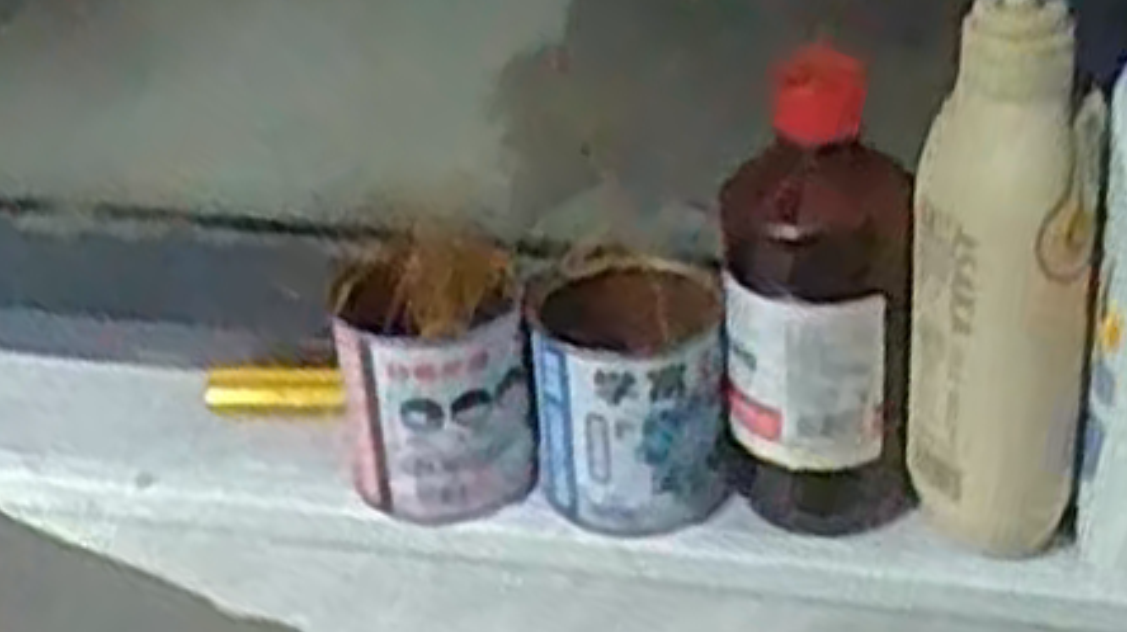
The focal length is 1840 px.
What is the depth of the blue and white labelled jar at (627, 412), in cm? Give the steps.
Opposite edges: (627, 253), (627, 537)
Real span ≈ 10.9 cm
Apparent span = 537 − 253 = 284 px
Distance from the camera = focal length × real span ÷ apparent span = 1840 × 10.9 ÷ 284 = 70.6 cm
